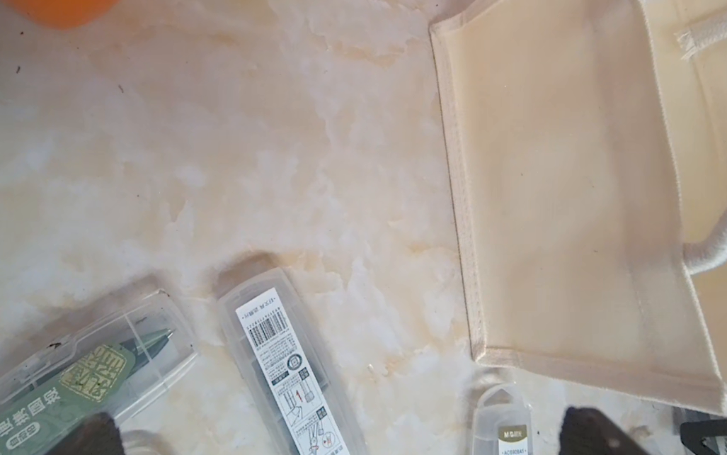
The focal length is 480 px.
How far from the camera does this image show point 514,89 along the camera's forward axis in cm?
30.9

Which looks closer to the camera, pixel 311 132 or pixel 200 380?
pixel 200 380

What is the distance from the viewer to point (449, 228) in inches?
13.54

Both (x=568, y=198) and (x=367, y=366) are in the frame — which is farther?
(x=367, y=366)

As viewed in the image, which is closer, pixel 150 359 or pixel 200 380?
pixel 150 359

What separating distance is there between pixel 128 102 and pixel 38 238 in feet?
0.269

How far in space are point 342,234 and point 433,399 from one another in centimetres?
11.6

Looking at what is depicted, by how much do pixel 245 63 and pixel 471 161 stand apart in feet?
0.565

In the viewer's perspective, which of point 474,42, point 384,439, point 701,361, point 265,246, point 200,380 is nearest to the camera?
point 701,361

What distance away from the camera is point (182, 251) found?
262mm

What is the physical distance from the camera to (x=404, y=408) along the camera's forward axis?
313 millimetres

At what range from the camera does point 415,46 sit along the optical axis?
0.351 meters

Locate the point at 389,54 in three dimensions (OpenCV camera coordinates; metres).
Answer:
(0.019, -0.120, 0.340)

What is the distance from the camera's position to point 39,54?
239mm

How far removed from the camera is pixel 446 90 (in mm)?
356

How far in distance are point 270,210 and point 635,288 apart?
0.198 m

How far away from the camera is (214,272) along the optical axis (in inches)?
10.58

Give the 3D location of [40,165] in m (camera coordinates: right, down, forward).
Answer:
(-0.168, -0.030, 0.235)

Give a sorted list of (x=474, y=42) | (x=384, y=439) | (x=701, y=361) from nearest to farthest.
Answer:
(x=701, y=361), (x=384, y=439), (x=474, y=42)

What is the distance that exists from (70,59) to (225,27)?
9.1 cm

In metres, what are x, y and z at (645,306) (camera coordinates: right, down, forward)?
(0.134, 0.034, 0.241)

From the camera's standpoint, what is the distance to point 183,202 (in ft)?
0.869

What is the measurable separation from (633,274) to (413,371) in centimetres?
14.0
